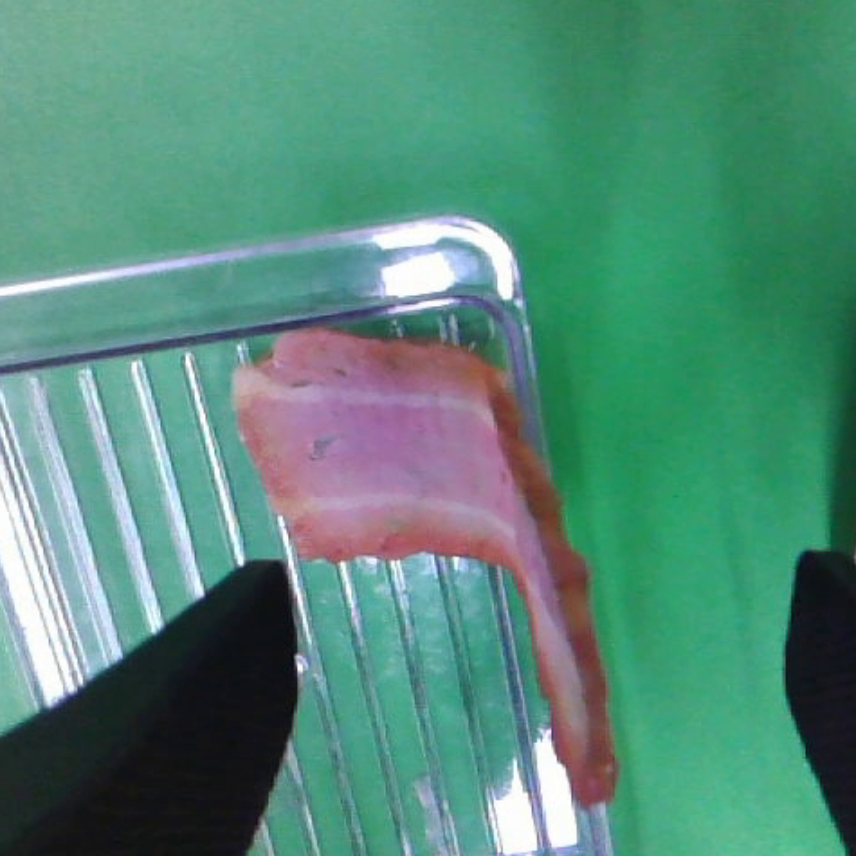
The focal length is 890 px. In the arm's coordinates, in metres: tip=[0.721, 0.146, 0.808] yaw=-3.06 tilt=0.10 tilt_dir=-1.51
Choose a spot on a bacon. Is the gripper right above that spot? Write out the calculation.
Bacon: at (399, 473)
Spot straight below the gripper: (533, 477)
Error right in the picture ≈ -0.027 m
Error up in the picture ≈ -0.005 m
Picture right, in the arm's axes = (cos(yaw), sin(yaw)) = (cos(-3.06), sin(-3.06)) = (-0.997, -0.082)
Picture up, in the arm's axes = (-sin(yaw), cos(yaw)) = (0.082, -0.997)
Move = error right × picture right + error up × picture up = -0.027 × (-0.997, -0.082) + (-0.005) × (0.082, -0.997) = (0.027, 0.007) m
Goal = tip + move = (0.721, 0.146) + (0.027, 0.007) = (0.748, 0.153) m
Distance to move = √(0.027² + 0.007²) = 0.028 m
Lined up (within 0.02 m)? 0.028 ≥ 0.02, so no
